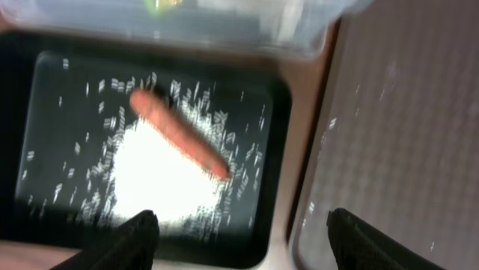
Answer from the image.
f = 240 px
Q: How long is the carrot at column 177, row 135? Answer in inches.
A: 5 in
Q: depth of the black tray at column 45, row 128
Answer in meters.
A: 0.25 m
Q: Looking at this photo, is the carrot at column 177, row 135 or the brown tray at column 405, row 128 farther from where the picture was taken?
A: the brown tray
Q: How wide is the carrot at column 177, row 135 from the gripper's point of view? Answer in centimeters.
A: 2 cm
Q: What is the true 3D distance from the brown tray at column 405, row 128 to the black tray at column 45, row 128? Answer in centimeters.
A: 38 cm
